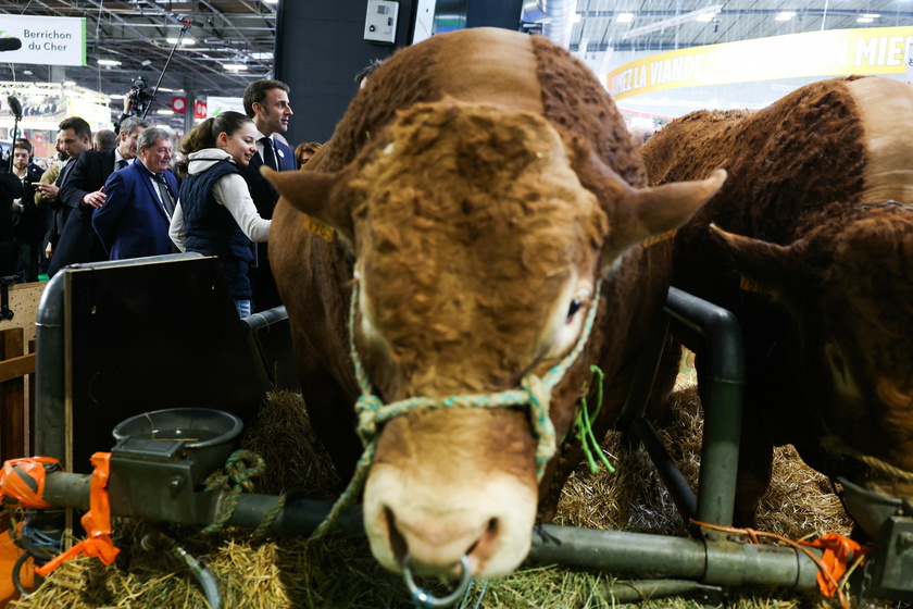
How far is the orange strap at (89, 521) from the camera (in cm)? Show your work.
Opposite edges: (106, 452), (44, 576)
True size: about 40.1 cm
Size in pixels = sqrt((106 - 44)^2 + (576 - 452)^2) = 139 px
Focal length: about 620 px
Distance = focal length * true size / size in pixels = 620 * 40.1 / 139 = 178.9 cm
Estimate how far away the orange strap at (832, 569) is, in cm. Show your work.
Opposite edges: (810, 540), (832, 597)
True size: about 16.7 cm
Size in pixels = sqrt((832 - 810)^2 + (597 - 540)^2) = 61 px
Distance = focal length * true size / size in pixels = 620 * 16.7 / 61 = 169.7 cm
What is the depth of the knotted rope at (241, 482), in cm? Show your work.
Opposite edges: (258, 454), (259, 529)
True size: about 23.3 cm
Size in pixels = sqrt((259 - 258)^2 + (529 - 454)^2) = 75 px
Distance = focal length * true size / size in pixels = 620 * 23.3 / 75 = 192.6 cm
